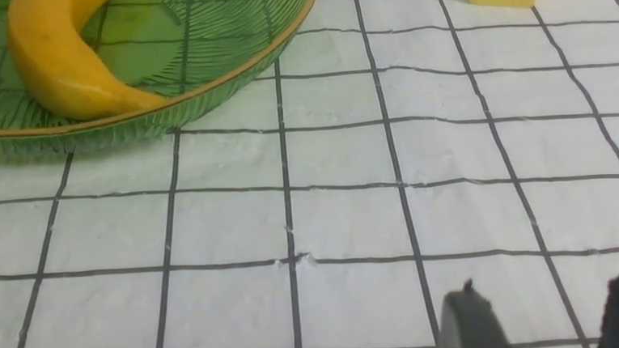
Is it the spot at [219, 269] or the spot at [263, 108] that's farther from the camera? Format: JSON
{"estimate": "spot at [263, 108]"}
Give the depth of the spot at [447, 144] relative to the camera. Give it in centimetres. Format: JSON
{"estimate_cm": 32.8}
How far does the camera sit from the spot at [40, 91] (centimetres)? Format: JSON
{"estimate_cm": 32.4}
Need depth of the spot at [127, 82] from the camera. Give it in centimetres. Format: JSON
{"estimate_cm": 35.9}
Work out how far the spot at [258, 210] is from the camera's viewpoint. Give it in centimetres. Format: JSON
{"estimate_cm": 29.7}
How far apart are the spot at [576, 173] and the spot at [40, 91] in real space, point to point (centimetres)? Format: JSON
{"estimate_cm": 23.5}
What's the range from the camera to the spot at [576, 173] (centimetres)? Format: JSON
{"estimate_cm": 31.5}
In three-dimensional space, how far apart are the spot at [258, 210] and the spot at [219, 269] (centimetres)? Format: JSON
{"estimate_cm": 3.3}
